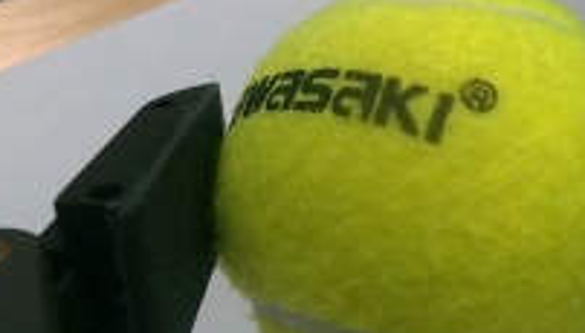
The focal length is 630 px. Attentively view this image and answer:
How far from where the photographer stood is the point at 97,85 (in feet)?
1.171

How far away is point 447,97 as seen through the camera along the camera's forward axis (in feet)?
0.224

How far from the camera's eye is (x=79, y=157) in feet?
1.046

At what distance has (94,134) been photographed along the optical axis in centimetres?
33.0

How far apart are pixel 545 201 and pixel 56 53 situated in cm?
35.6

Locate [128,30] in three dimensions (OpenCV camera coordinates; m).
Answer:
(-0.094, -0.080, 0.393)

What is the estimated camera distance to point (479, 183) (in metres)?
0.066

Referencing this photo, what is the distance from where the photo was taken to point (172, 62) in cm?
37.1

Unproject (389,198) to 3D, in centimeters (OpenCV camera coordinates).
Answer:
(1.1, 0.4, 6.8)

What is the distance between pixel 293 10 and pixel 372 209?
0.358 metres

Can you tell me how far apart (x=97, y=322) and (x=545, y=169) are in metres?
0.055

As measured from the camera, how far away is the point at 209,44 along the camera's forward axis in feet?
1.257

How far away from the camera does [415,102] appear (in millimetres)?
69

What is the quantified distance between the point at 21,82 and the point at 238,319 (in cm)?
19.0

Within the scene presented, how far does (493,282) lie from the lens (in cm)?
6.6

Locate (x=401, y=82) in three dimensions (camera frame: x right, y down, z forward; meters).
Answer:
(0.012, -0.010, 0.071)
